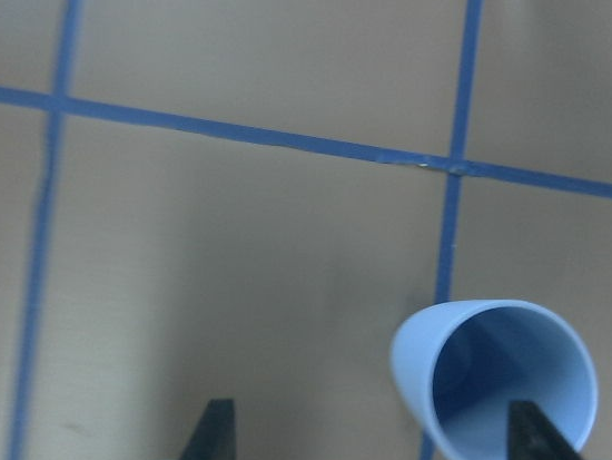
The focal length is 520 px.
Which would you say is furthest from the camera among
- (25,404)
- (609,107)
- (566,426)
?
(609,107)

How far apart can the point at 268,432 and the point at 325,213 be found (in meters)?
0.16

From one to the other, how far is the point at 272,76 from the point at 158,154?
9.7 centimetres

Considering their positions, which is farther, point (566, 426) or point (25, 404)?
point (25, 404)

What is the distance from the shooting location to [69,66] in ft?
1.19

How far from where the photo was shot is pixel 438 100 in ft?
1.23

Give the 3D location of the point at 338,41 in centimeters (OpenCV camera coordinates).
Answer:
(2.4, -13.6, 37.3)

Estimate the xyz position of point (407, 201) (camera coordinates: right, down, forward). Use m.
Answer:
(0.073, -0.021, 0.369)

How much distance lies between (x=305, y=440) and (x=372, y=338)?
8.5 centimetres

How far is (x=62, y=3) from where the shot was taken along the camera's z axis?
365 millimetres

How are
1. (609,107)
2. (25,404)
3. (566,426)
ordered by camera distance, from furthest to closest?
(609,107) → (25,404) → (566,426)

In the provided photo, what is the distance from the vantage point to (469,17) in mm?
379

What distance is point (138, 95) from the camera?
36.4 cm

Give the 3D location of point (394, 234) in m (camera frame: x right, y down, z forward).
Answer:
(0.063, 0.003, 0.367)

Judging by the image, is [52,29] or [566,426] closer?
[566,426]

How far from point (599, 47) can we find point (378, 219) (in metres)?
0.21

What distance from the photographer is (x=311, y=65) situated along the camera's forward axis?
1.218ft

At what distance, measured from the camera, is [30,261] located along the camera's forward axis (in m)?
0.35

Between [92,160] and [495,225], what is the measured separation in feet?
0.94

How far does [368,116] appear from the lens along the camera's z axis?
37.1cm

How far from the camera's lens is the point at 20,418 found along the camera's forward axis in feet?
1.15

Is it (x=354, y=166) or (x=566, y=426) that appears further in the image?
(x=354, y=166)

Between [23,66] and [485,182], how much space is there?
1.094 ft
